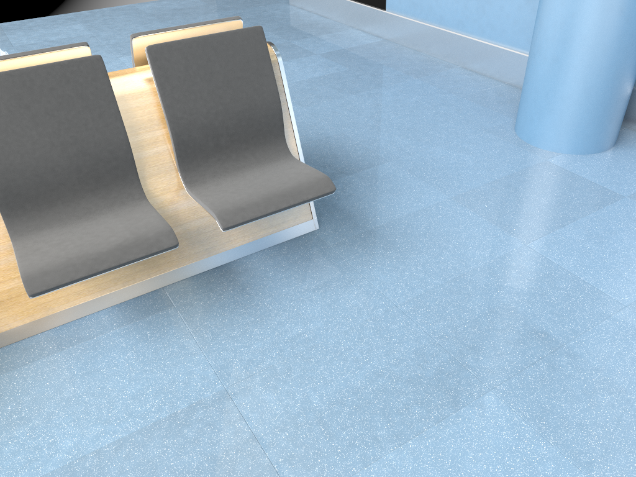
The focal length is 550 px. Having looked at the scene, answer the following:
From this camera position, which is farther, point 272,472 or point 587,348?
point 587,348

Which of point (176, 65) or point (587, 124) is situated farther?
point (587, 124)

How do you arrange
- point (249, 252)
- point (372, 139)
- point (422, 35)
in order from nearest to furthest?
point (249, 252) < point (372, 139) < point (422, 35)

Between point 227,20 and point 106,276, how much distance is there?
3.90 ft

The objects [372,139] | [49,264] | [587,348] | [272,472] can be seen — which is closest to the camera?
[272,472]

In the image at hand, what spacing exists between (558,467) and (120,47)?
199 inches

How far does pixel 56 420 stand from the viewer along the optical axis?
5.81 feet

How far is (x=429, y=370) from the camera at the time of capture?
190 centimetres

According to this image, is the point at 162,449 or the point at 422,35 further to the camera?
the point at 422,35

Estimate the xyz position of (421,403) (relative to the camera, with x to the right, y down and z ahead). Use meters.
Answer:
(0.34, 0.54, 1.79)

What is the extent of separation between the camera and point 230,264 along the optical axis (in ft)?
7.92

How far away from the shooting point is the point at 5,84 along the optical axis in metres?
1.85

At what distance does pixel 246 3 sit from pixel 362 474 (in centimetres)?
614

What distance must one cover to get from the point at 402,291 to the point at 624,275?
36.8 inches

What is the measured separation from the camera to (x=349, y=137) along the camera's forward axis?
345 centimetres

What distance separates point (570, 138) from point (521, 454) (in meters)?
2.11

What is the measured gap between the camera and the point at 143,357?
1.98 metres

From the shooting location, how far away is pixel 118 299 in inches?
87.4

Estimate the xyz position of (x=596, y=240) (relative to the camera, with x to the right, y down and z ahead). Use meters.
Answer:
(1.26, 0.01, 2.50)

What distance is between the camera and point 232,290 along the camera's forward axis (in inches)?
89.6

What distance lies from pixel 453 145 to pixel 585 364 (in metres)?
1.74

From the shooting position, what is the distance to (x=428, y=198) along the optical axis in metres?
2.83

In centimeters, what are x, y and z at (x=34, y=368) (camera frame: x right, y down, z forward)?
(-101, 46, 195)
